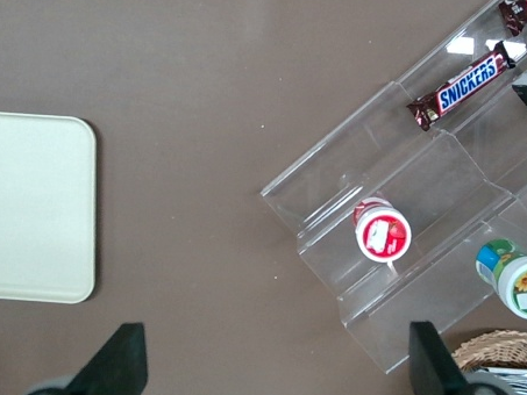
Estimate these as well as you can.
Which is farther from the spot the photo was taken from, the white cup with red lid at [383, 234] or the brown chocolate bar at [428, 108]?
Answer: the brown chocolate bar
